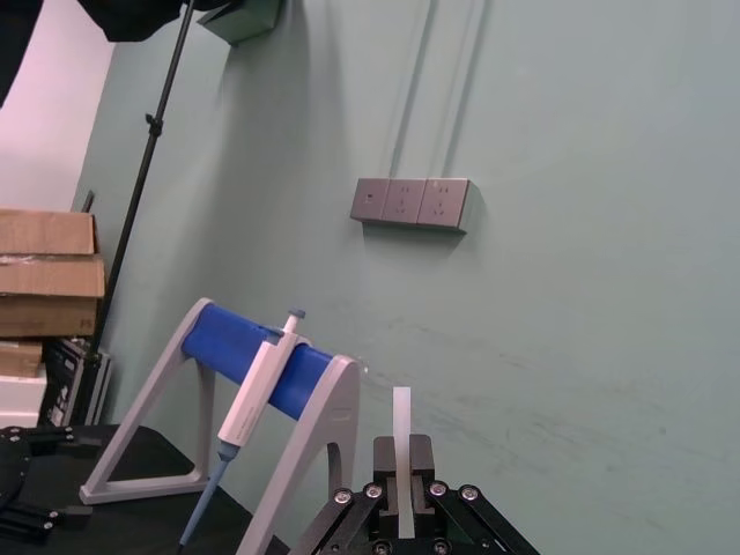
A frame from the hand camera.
Between pixel (4, 264) and pixel (306, 127), the one closer to the camera is pixel (306, 127).
Measured point to point, pixel (407, 153) and pixel (331, 466) are 65.8 centimetres apart.
From the viewpoint of this photo, pixel (715, 296) is 56.4 centimetres away.
Of pixel (407, 153) and pixel (331, 466), the more remote from the camera is pixel (407, 153).
Pixel (560, 165) sits 71.9 centimetres from the camera.
The distance between the camera and pixel (175, 103) comes out to 169.6 centimetres.
